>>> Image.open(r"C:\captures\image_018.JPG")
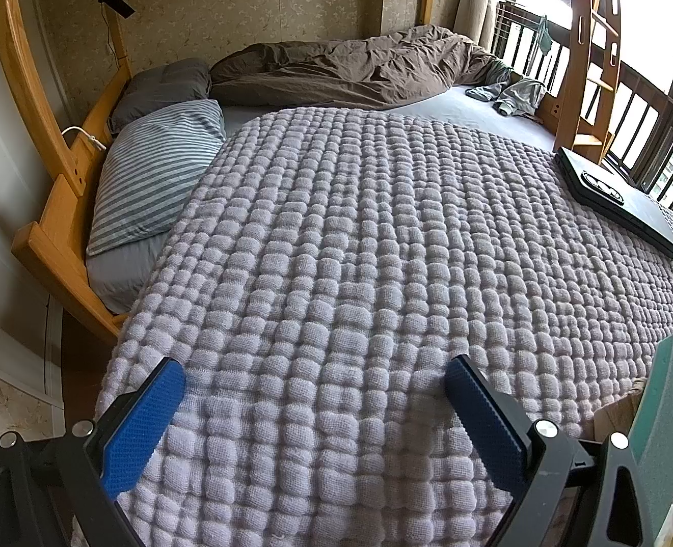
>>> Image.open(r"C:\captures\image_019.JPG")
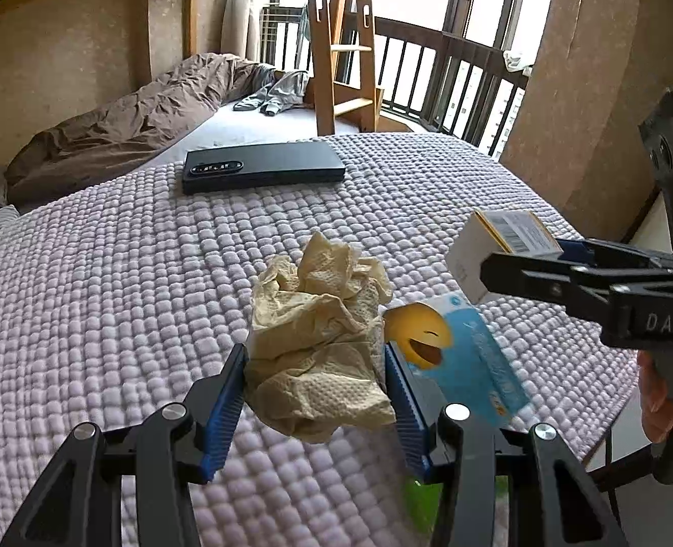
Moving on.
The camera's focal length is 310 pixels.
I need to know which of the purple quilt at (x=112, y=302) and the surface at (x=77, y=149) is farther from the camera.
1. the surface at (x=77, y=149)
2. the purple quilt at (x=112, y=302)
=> 1. the surface at (x=77, y=149)
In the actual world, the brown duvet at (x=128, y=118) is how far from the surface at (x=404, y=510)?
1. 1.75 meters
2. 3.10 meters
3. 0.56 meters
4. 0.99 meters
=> 1. 1.75 meters
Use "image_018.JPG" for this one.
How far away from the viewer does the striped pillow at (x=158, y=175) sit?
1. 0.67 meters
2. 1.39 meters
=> 1. 0.67 meters
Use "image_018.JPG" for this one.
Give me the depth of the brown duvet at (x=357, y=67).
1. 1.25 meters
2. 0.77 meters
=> 1. 1.25 meters
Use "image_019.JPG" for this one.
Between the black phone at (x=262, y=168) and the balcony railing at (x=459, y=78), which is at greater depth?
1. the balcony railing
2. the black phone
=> 1. the balcony railing
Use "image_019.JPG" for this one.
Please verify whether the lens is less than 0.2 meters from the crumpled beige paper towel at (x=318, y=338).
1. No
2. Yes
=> 2. Yes
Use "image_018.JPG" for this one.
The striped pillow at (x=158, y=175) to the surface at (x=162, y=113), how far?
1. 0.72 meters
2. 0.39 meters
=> 2. 0.39 meters
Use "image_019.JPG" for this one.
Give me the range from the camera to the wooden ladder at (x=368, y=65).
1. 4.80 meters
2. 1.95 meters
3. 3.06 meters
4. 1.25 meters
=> 4. 1.25 meters
